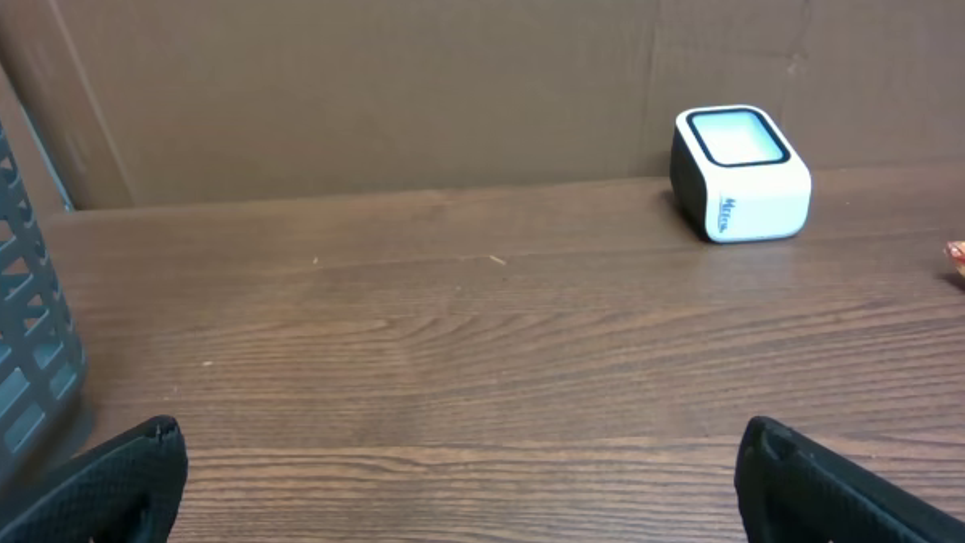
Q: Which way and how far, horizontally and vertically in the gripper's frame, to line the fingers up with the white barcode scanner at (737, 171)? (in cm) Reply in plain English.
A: It's 24.4cm right and 5.4cm down in the gripper's frame.
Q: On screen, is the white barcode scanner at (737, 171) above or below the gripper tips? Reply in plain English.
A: In the picture, the white barcode scanner at (737, 171) is above the gripper tips.
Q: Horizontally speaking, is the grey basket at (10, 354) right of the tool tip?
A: no
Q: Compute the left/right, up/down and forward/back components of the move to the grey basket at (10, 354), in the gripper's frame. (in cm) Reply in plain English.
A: In the end effector's own frame, reaching the grey basket at (10, 354) takes a move of 22.8cm left, 8.7cm down and 14.6cm forward.
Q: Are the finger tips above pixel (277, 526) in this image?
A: Yes.
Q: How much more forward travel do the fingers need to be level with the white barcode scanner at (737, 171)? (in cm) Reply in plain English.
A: About 36.6cm, forward only.
